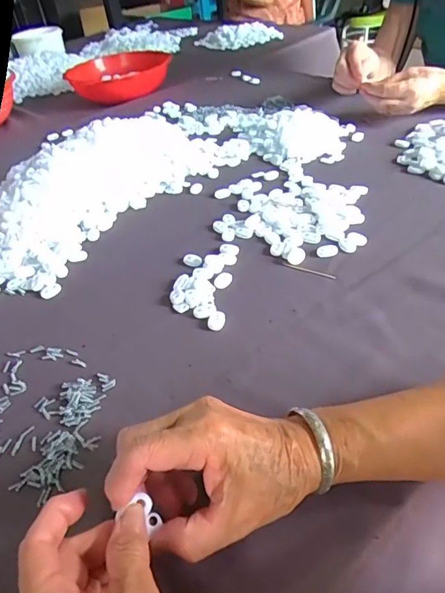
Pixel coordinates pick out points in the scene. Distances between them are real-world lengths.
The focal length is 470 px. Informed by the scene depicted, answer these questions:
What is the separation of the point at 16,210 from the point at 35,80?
788 millimetres

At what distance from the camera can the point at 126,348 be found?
0.44 m

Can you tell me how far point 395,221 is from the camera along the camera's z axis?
1.802 feet

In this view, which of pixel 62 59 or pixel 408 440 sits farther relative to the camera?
pixel 62 59

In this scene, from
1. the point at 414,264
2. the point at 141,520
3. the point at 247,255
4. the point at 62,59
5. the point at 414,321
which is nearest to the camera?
the point at 141,520

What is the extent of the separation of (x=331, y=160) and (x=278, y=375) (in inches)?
16.39

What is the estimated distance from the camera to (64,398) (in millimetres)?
400

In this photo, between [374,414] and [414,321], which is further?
[414,321]

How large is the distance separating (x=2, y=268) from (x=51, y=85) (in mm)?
844

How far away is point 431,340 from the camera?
0.41 meters

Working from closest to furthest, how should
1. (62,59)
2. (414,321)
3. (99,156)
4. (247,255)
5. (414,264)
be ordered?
(414,321), (414,264), (247,255), (99,156), (62,59)

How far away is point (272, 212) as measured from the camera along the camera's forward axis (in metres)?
0.58

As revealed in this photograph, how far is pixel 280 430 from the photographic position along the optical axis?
29.0cm

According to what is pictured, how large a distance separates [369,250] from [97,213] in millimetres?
357

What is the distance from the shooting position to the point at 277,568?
282mm

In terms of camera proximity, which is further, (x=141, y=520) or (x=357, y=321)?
(x=357, y=321)

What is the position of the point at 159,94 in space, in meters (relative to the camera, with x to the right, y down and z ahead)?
(-0.136, -0.441, 1.020)

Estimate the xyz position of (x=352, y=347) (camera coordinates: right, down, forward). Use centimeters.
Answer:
(11.4, 4.5, 41.0)

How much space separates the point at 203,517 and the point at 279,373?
16.5 centimetres

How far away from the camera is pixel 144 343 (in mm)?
439

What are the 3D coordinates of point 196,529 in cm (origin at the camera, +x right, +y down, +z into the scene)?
(-1.4, 12.7, 25.5)

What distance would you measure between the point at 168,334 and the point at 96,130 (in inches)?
15.57

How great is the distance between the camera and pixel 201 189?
2.171ft
